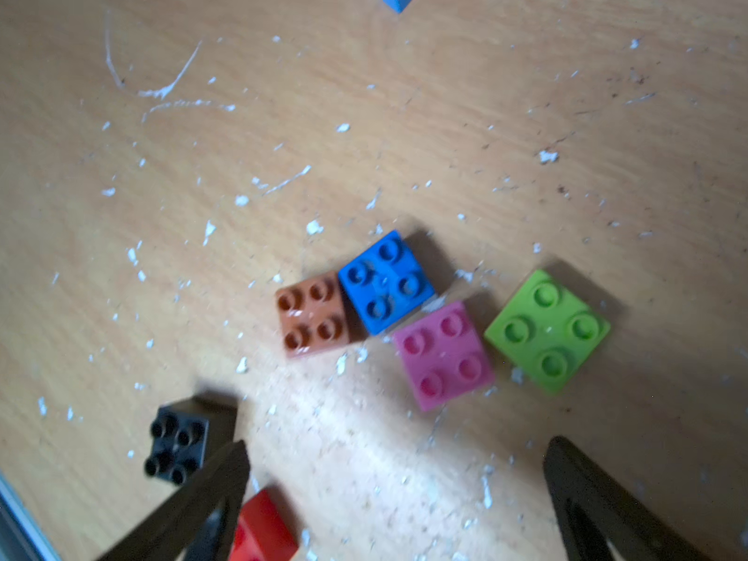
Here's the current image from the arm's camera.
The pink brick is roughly 3cm across.
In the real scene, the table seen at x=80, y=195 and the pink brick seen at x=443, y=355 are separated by 26cm, point to point.
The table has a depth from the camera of 21cm.
